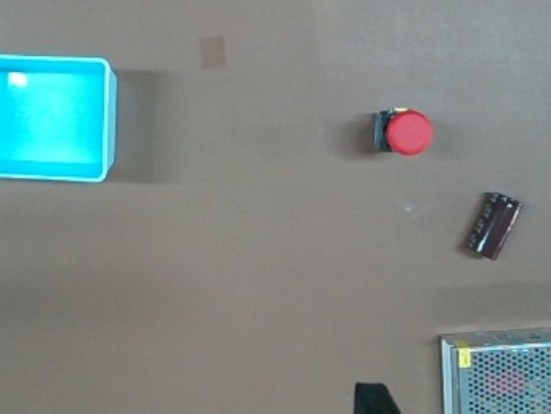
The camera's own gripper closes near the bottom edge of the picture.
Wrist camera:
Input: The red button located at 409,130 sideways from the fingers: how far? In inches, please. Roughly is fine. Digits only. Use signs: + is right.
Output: 7
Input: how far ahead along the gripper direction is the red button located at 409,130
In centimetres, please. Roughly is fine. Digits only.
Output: 37
